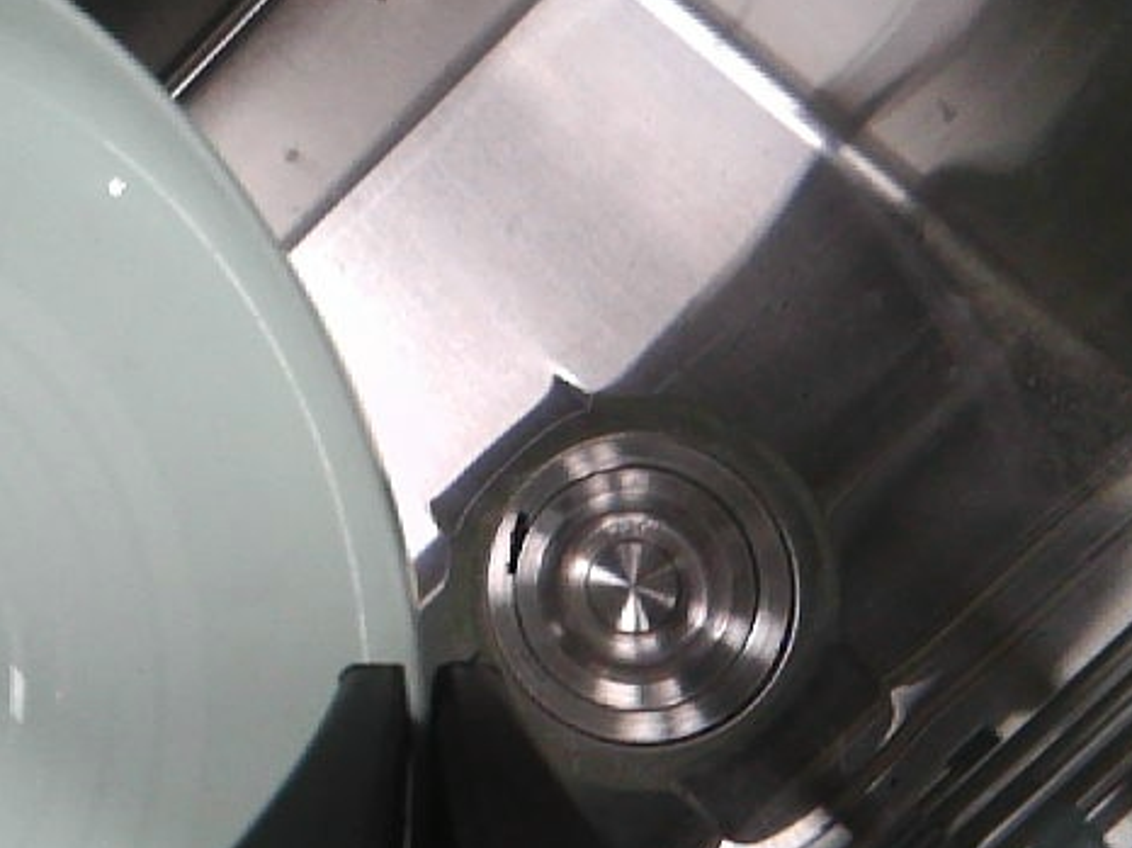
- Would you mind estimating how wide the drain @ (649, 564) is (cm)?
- 11.3 cm wide.
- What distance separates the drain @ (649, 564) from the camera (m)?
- I'd estimate 0.426 m.
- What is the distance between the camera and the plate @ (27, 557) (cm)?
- 15.6 cm or so.
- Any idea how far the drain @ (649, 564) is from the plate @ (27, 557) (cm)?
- About 30.1 cm apart.
